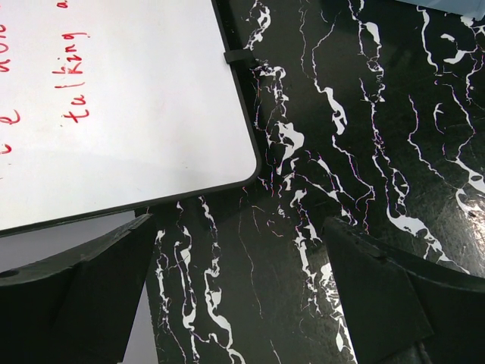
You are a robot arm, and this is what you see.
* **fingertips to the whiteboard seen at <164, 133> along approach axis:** 14.4 cm
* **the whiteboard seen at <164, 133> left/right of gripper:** left
